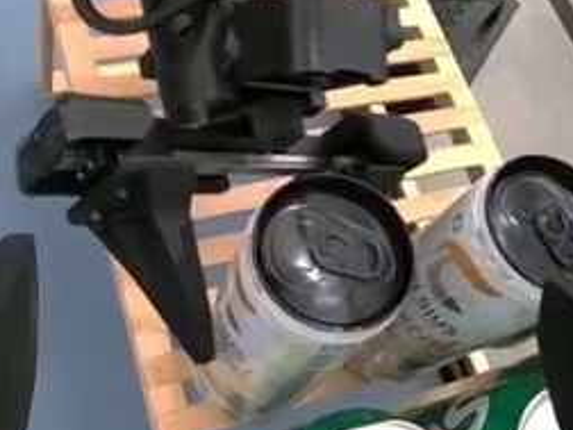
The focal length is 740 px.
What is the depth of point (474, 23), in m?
1.151
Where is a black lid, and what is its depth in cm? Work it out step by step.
Pixel: (330, 237)
Edge pixels: (255, 252), (410, 252)
Size in the image = 410 - 255 = 155 px
Real size ≈ 5.4 cm
Depth = focal length · real size / size in the image = 740 · 5.4 / 155 = 25.8 cm
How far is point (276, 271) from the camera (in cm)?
24.7
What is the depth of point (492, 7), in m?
1.175
